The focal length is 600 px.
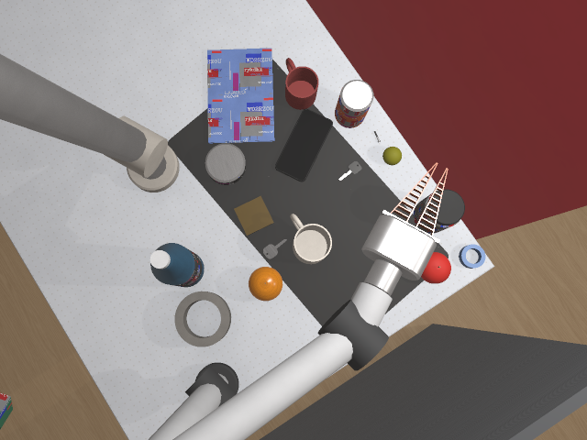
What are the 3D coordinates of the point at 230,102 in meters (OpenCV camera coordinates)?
(-0.137, -0.256, 1.305)

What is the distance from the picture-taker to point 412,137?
2.073 meters

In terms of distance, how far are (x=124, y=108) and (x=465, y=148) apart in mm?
968

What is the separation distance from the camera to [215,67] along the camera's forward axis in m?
1.314

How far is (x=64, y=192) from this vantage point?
1.277 m

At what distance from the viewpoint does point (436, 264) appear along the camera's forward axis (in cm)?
122.0

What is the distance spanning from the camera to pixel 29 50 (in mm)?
1317

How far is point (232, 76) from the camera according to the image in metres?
1.313

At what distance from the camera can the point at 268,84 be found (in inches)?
51.67

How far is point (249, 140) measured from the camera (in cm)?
129.4

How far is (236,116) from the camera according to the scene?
1301 millimetres

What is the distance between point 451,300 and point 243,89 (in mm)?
1275

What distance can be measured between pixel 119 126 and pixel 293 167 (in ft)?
1.493

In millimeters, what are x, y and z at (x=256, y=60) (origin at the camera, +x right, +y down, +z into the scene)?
(-82, -351, 1319)

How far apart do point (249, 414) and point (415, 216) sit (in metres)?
0.661

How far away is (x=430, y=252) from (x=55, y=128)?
1.748 feet

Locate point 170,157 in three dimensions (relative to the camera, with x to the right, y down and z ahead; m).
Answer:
(-0.260, -0.133, 1.258)
